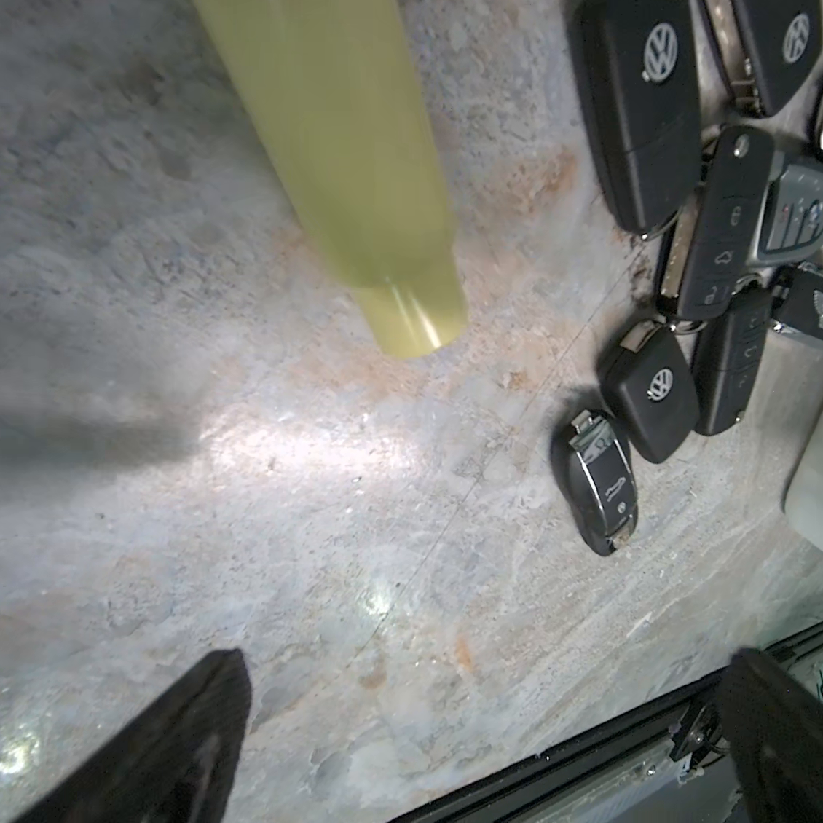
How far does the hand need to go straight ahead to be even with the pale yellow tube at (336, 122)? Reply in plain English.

Projected onto the approach axis, the distance from the fingertips to the pale yellow tube at (336, 122) comes to 3.2 centimeters.

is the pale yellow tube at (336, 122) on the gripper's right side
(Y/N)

N

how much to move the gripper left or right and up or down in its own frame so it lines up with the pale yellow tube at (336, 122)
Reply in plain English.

The sideways and vertical offset from the gripper's axis to the pale yellow tube at (336, 122) is 2.5 centimeters to the left and 8.9 centimeters up.

